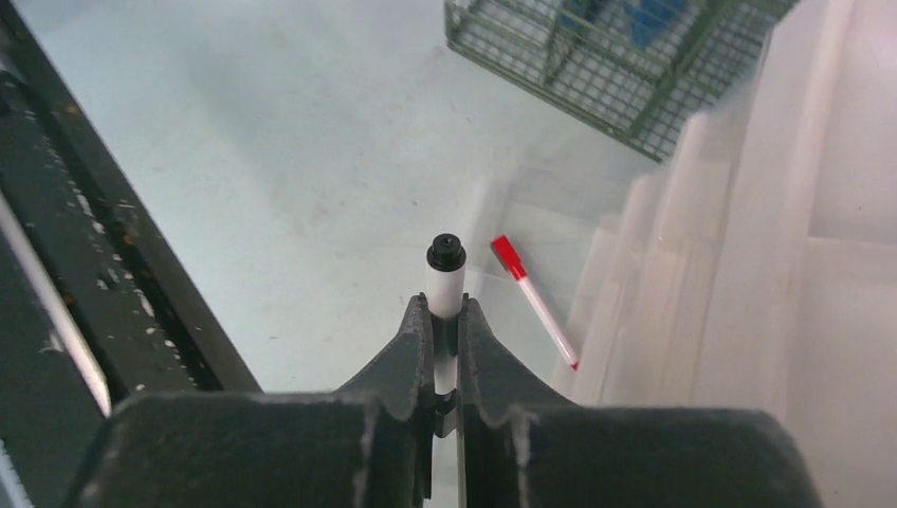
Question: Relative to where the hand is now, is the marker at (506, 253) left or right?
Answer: Right.

